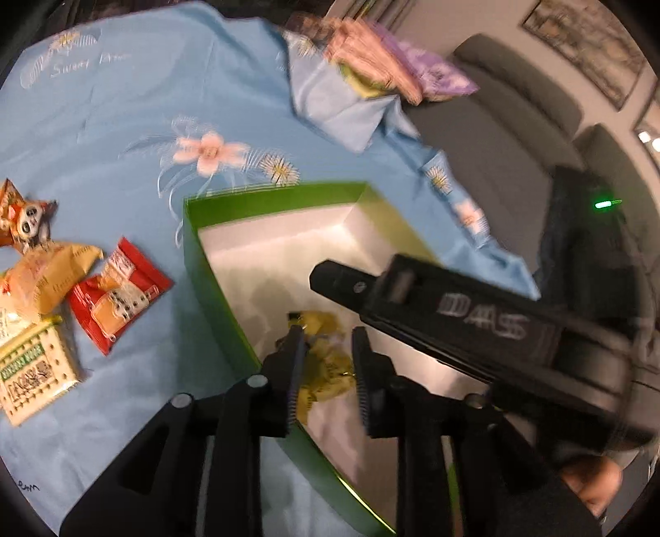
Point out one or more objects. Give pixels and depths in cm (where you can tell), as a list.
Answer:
- green box (272, 198): 19.8 cm
- tan packet (50, 269)
- grey sofa (516, 124): 55.3 cm
- blue flowered cloth (124, 124)
- crumpled yellow snack packet (326, 359): 13.9 cm
- cracker pack (33, 368)

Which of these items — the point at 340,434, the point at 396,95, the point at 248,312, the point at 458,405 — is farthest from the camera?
the point at 396,95

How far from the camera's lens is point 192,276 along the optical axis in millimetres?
174

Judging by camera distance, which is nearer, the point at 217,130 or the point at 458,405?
the point at 458,405

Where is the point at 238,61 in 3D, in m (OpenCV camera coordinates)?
(-0.187, -0.421, 0.355)

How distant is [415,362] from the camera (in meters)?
0.233

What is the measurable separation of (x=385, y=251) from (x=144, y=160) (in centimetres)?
31.7

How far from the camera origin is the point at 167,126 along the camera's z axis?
0.917 feet

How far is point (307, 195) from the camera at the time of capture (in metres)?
0.223

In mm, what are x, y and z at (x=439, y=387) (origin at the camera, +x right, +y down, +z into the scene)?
(113, 122, 226)

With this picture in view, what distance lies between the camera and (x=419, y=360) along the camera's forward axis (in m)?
0.237

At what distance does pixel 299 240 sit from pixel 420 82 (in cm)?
60.5

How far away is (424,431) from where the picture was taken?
0.055 metres

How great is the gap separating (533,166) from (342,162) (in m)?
0.613

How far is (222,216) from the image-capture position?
0.177 metres

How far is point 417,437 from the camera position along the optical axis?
5.4 centimetres

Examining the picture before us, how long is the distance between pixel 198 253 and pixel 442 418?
5.81 inches

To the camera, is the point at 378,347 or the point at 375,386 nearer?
the point at 375,386
